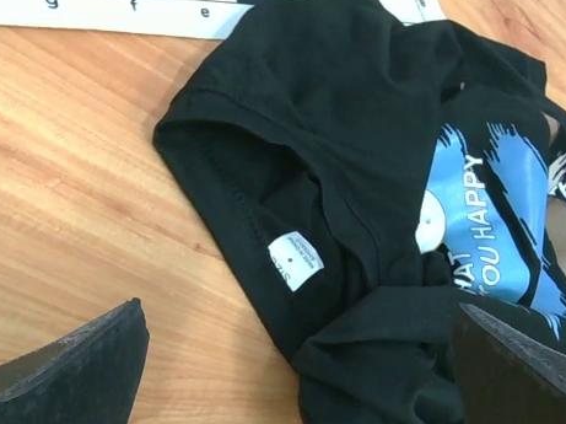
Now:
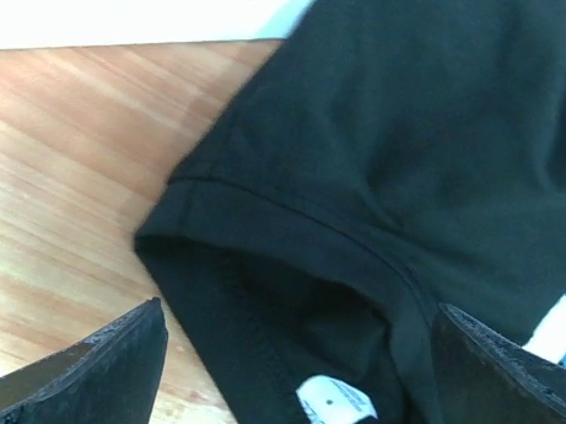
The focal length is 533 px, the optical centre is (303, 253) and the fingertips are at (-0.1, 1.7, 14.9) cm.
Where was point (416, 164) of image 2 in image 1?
[317, 90]
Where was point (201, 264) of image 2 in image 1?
[196, 150]
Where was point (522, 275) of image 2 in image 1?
[395, 159]
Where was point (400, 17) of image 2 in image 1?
[294, 18]
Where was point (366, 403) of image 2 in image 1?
[315, 258]
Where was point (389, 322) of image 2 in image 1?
[320, 186]
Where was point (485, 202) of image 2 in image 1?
[361, 104]
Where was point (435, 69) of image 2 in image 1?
[317, 41]
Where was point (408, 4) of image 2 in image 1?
[297, 12]
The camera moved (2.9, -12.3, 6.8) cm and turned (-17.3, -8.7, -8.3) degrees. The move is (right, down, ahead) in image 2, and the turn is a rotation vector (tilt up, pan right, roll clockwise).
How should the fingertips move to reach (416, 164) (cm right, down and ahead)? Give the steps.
In image 1: (317, 90)
Lens distortion: small
Without the rotation = (317, 90) rotated by (17.3, 8.7, 8.3) degrees = (449, -105)
Disparity in y = -105 - 164 = -269 px
Pixels from centre = -105 - 253 = -358 px
Depth = (focal length × move down - pixels from centre × move ahead) / disparity = (533 × (-12.3) - (-358) × 6.8) / (-269) = (-6555.9 - (-2434.4)) / (-269) = -4121.5 / (-269) = 15.3 cm
Right of the camera = (x - centre x) × depth / focal length = (416 - 303) × 15.3 / 533 = 3.2 cm
Down from the camera = (y - centre y) × depth / focal length = (164 - 253) × 15.3 / 533 = -2.6 cm
From the fingertips = (right, down, depth) - fingertips = (3.2, -2.6, 15.3) - (-0.1, 1.7, 14.9) = (3.3, -4.3, 0.4) cm
Between the fingers? no
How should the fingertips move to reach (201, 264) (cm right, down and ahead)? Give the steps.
In image 1: (196, 150)
Lens distortion: small
Without the rotation = (196, 150) rotated by (17.3, 8.7, 8.3) degrees = (301, -40)
Disparity in y = -40 - 264 = -304 px
Pixels from centre = -40 - 253 = -293 px
Depth = (focal length × move down - pixels from centre × move ahead) / disparity = (533 × (-12.3) - (-293) × 6.8) / (-304) = (-6555.9 - (-1992.4)) / (-304) = -4563.5 / (-304) = 15.0 cm
Right of the camera = (x - centre x) × depth / focal length = (201 - 303) × 15.0 / 533 = -2.9 cm
Down from the camera = (y - centre y) × depth / focal length = (264 - 253) × 15.0 / 533 = 0.3 cm
From the fingertips = (right, down, depth) - fingertips = (-2.9, 0.3, 15.0) - (-0.1, 1.7, 14.9) = (-2.8, -1.4, 0.1) cm
Between the fingers? maybe
